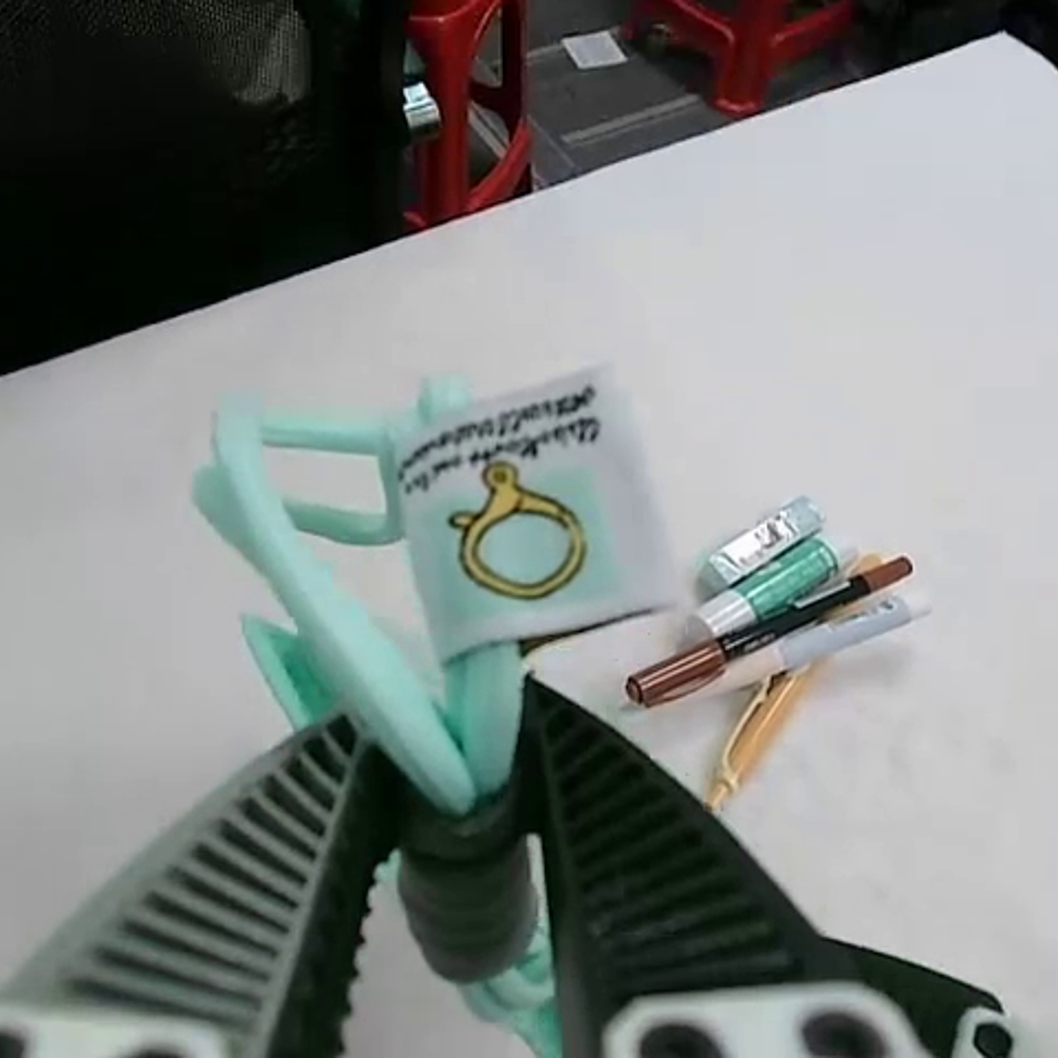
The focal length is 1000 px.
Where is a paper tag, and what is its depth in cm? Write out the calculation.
Position in the image: (530, 512)
Edge pixels: (408, 545), (647, 482)
Size in the image = √((647 − 408)² + (545 − 482)²) = 247 px
Actual size ≈ 2.9 cm
Depth = focal length × actual size / size in the image = 1000 × 2.9 / 247 = 11.7 cm
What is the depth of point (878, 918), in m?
0.352
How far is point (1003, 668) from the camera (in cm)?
40.0
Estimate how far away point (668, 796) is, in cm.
10.8
